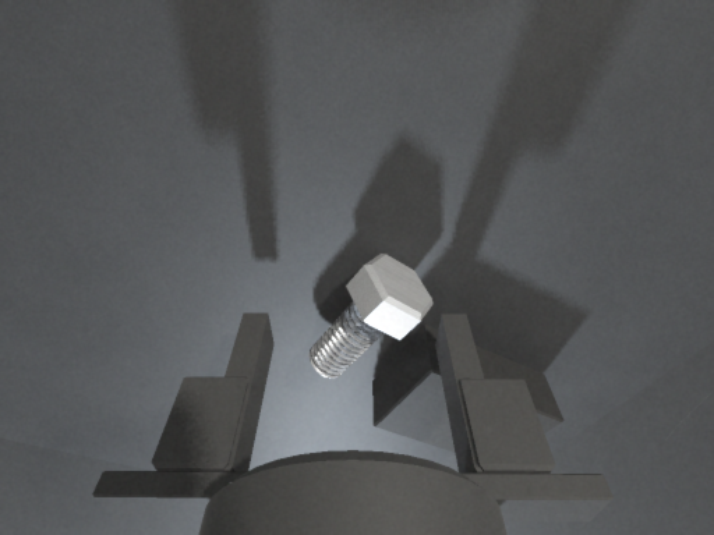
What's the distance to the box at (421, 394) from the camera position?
15.1 cm

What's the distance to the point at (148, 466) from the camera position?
23.7 cm

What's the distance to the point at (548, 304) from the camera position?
15.4 cm

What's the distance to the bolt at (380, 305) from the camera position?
12.3 cm

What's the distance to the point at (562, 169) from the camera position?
12.2 cm

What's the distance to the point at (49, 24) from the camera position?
10.2 cm

